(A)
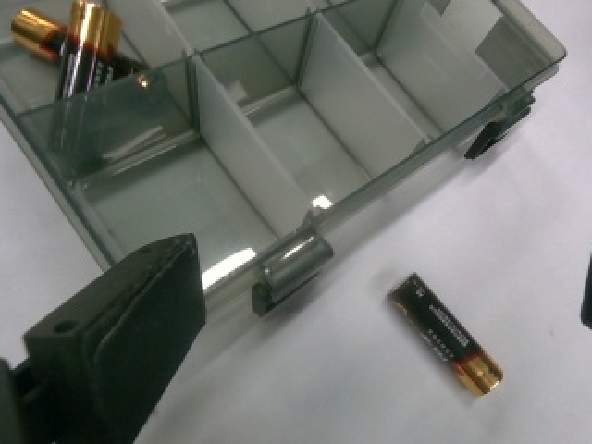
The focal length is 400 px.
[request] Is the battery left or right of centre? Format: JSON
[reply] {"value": "right"}
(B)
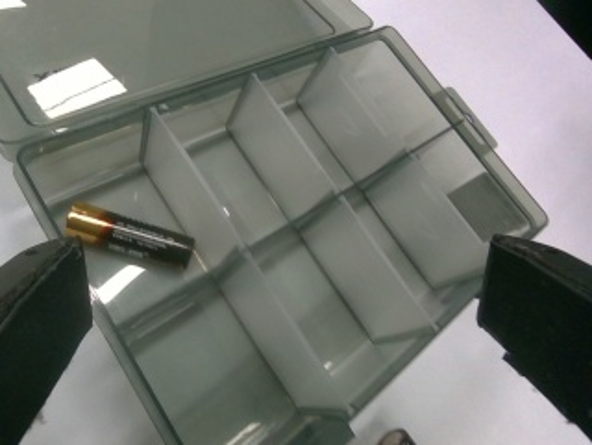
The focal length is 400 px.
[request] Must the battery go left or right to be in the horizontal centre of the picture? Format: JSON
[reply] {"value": "right"}
